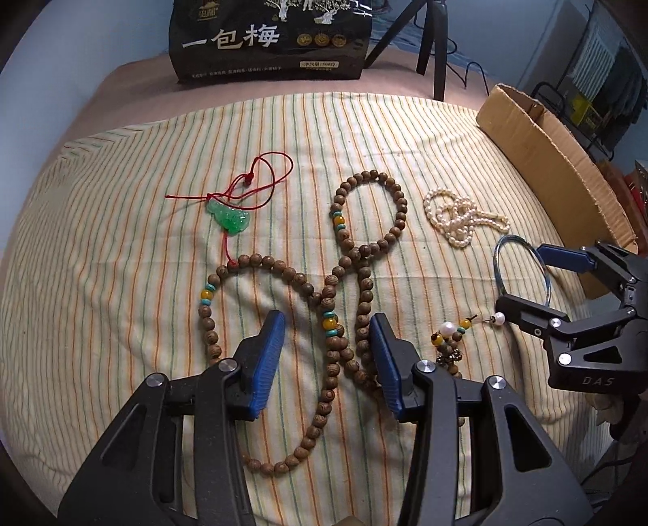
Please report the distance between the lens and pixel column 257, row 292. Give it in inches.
Around 4.8 in.
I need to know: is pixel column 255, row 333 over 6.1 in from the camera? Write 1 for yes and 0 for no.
0
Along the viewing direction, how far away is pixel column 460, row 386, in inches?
Roughly 2.8 in.
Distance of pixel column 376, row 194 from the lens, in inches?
It's 6.3 in away.
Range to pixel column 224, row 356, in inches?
Estimated at 4.2 in.
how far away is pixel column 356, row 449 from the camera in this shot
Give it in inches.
Approximately 3.7 in.
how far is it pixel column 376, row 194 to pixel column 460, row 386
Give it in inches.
Straight line: 5.0 in.
